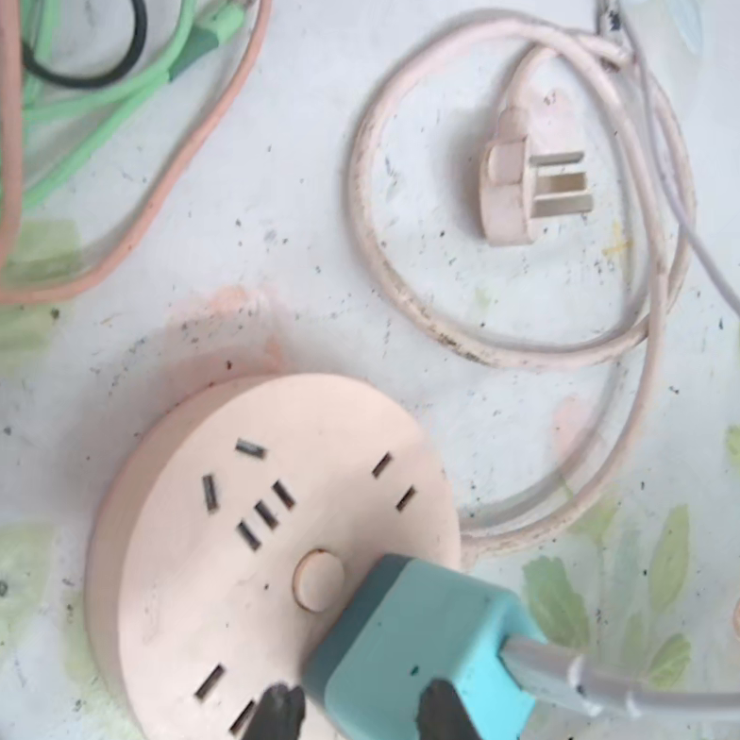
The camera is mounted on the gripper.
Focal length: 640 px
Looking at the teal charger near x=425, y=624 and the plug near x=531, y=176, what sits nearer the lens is the teal charger.
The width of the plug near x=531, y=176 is 37 millimeters.
